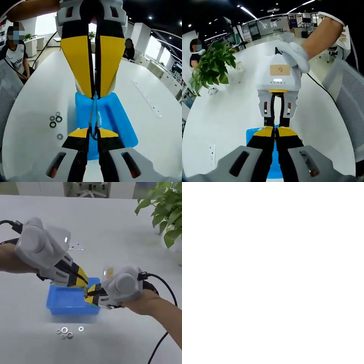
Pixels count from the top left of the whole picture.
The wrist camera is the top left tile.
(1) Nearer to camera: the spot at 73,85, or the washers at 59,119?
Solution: the washers at 59,119
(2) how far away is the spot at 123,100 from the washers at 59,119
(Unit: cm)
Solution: approximately 24.4 cm
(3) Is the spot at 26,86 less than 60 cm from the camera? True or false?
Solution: true
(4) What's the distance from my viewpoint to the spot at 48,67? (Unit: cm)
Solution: approximately 39.6 cm
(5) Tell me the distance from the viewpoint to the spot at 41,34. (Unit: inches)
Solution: approximately 114.9 in
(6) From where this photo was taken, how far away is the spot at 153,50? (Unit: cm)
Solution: approximately 325.8 cm
